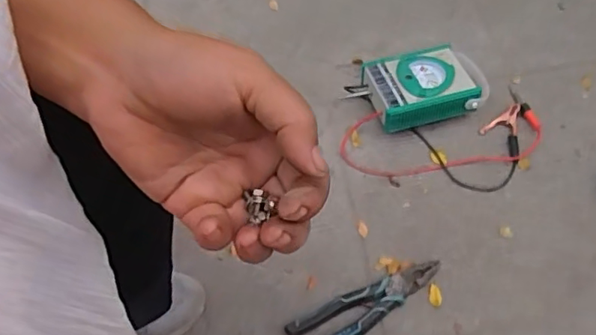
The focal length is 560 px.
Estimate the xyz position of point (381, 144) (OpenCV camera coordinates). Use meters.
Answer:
(0.125, -0.035, 0.819)

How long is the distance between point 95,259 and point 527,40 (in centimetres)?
79.8

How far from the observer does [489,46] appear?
0.912 m

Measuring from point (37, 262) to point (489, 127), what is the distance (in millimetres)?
666

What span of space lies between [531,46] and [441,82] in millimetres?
219

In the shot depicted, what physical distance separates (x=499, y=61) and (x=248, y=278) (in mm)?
535

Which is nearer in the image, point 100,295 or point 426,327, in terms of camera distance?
point 100,295

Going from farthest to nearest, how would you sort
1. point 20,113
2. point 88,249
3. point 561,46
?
point 561,46, point 88,249, point 20,113

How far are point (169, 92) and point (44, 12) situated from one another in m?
0.085

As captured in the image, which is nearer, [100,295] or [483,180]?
[100,295]

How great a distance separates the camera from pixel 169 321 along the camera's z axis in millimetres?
652

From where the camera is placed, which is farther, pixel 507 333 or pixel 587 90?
pixel 587 90

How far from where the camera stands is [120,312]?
1.176 ft

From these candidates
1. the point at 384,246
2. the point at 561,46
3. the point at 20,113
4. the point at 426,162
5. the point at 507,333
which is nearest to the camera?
the point at 20,113

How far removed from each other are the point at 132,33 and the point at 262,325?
1.560ft

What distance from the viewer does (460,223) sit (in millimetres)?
709

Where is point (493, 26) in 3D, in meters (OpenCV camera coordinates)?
(0.337, -0.242, 0.930)

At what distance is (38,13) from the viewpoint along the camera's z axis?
0.285 meters

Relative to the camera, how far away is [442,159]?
78.3 cm

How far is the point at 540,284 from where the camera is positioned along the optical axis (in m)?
0.643

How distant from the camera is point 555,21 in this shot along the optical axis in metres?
0.919

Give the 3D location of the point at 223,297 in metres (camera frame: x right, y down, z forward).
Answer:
(-0.088, 0.157, 0.690)

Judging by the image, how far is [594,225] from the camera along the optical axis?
2.277ft
